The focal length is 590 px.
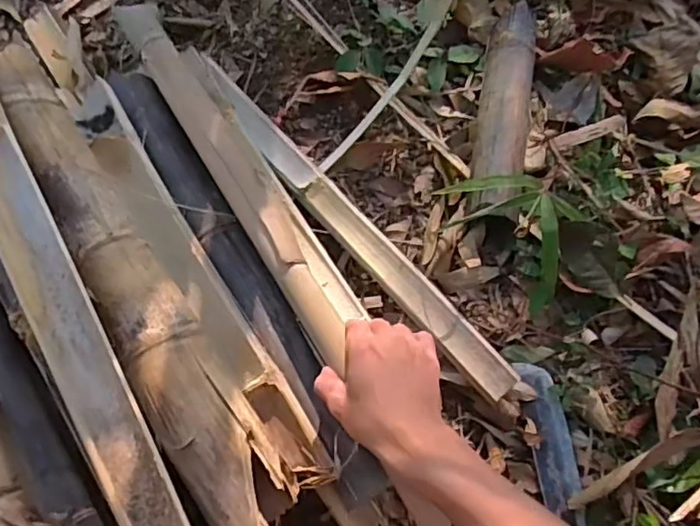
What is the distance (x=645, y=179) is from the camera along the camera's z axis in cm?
69.8

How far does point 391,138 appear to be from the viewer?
2.393 ft

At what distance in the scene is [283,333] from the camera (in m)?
0.570

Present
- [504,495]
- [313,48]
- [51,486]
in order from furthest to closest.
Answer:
1. [313,48]
2. [51,486]
3. [504,495]

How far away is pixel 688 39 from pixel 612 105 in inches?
4.80

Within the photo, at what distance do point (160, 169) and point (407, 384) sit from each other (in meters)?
0.355

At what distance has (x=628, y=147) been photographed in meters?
0.714

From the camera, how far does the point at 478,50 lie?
0.777 meters

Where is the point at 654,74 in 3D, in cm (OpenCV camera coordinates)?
(36.9, -22.8, 72.9)

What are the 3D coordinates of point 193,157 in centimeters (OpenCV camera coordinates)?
(-17.1, -11.5, 63.8)

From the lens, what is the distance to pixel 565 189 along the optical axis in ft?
2.253

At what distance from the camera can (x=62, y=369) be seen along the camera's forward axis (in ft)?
1.383

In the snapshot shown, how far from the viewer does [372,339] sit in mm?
458

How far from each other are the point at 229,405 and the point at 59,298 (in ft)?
0.523

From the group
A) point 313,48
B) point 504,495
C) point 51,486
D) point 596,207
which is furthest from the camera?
point 313,48

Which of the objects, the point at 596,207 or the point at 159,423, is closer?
the point at 159,423

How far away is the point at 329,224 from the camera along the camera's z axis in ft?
2.134

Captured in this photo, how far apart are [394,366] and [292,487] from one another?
13.8 centimetres

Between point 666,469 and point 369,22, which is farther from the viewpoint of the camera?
point 369,22

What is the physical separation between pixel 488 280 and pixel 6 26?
0.733 m

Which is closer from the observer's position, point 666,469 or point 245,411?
point 245,411

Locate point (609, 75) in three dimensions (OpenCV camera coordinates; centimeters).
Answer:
(32.5, -23.4, 75.3)

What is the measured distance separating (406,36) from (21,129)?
469mm
